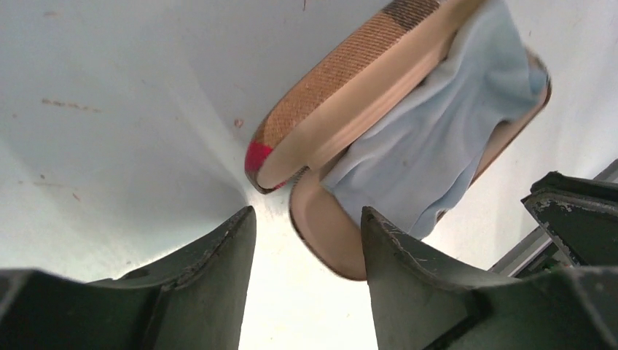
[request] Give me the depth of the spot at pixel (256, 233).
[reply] 6.0 inches
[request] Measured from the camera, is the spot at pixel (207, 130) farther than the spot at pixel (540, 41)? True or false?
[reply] false
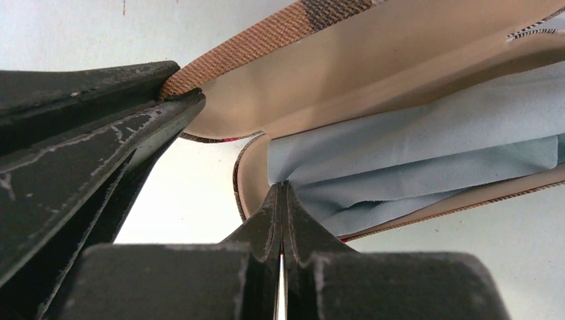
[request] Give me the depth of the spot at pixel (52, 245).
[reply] 2.8 inches
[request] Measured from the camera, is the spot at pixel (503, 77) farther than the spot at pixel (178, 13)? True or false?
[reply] false
